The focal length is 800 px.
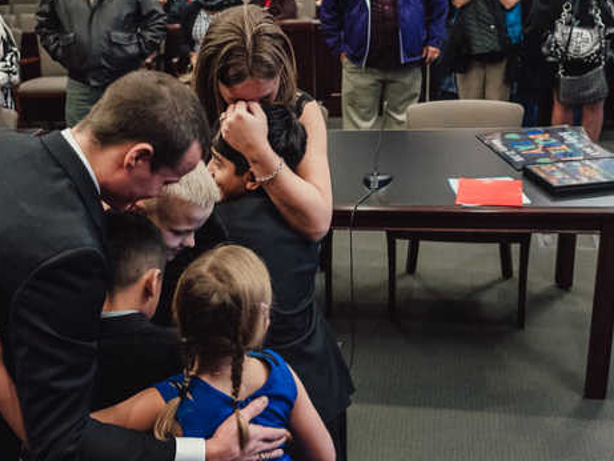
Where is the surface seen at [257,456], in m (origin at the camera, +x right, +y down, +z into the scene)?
(-0.08, 0.36, 1.28)

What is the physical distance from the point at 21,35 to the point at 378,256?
4024 millimetres

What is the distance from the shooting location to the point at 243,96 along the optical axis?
1646 millimetres

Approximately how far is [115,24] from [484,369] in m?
2.46

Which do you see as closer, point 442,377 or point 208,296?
point 208,296

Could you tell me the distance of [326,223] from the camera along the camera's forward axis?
5.32 feet

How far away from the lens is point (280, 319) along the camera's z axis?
5.29ft

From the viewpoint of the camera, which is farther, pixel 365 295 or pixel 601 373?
pixel 365 295

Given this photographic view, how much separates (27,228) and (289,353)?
0.72m

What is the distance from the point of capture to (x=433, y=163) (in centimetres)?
290

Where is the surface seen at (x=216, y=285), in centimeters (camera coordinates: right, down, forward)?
(-14, 9, 125)

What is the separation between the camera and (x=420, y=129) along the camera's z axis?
3.38 metres

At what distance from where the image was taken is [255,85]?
1625mm

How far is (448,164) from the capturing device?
2.88 meters

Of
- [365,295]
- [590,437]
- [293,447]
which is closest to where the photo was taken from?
[293,447]

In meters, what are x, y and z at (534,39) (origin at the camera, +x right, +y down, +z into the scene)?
(1.25, -1.06, 4.52)

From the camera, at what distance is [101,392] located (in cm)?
134

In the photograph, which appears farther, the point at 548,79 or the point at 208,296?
the point at 548,79

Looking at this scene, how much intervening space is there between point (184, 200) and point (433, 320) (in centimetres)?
209

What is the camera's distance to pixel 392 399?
2.78 m

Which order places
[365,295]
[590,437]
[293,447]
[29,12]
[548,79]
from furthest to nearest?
[29,12], [548,79], [365,295], [590,437], [293,447]

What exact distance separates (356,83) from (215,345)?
3180 mm

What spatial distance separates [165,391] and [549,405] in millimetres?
1780
